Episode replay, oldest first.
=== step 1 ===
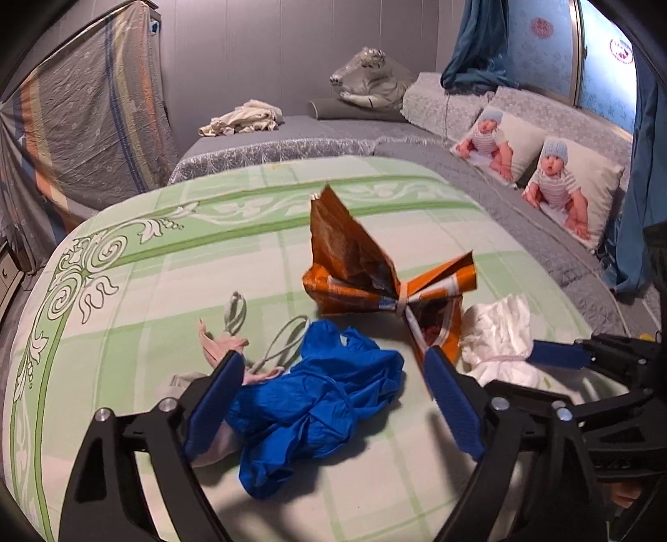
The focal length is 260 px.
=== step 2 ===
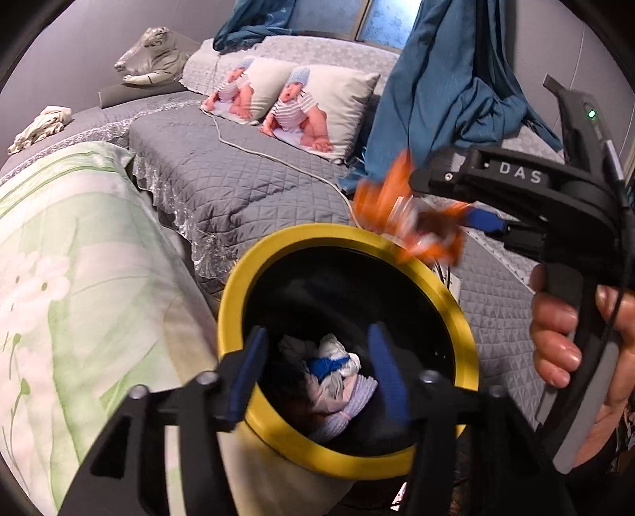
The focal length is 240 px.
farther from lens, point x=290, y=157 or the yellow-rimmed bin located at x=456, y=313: Point x=290, y=157.
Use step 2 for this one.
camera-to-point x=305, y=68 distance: 728 mm.
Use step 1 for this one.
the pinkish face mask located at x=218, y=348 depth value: 139 mm.
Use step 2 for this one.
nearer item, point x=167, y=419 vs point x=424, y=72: Point x=167, y=419.
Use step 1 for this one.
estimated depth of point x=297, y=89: 1539 mm.
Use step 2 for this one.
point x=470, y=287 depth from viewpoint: 497 mm.
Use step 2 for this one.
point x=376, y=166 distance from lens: 645 mm.
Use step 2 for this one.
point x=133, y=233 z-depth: 212 mm.
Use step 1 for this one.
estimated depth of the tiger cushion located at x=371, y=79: 1445 mm.
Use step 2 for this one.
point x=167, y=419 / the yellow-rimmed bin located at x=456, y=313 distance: 302 mm.
